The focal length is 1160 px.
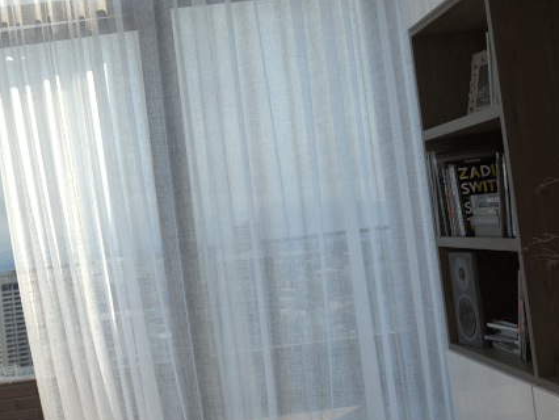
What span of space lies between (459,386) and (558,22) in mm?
1443

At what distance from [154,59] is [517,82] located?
172cm

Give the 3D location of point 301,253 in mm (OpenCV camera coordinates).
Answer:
(87, 176, 4742)

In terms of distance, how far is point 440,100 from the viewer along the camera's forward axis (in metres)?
4.35

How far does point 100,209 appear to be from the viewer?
14.7 ft

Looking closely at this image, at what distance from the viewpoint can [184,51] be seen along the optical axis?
4.69 metres

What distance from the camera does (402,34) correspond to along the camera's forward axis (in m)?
4.69

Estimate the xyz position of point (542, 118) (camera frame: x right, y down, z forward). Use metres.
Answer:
(0.76, -0.26, 3.36)

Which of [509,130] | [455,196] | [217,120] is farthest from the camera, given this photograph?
[217,120]

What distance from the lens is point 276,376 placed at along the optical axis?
4.69 metres

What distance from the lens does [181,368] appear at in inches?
184

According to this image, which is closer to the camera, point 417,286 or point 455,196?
point 455,196

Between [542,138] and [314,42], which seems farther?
[314,42]

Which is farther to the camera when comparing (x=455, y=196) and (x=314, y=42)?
(x=314, y=42)

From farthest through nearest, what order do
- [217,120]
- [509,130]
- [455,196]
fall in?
[217,120] > [455,196] > [509,130]

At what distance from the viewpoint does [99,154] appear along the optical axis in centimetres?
462

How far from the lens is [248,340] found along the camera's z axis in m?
4.58

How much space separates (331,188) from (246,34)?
2.34ft

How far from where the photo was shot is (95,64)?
4.52m

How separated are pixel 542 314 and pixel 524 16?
0.86m

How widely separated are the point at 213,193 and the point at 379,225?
70 centimetres

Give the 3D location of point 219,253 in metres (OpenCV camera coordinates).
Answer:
(-0.24, 0.17, 4.68)

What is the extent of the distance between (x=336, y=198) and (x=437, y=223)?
0.55 meters
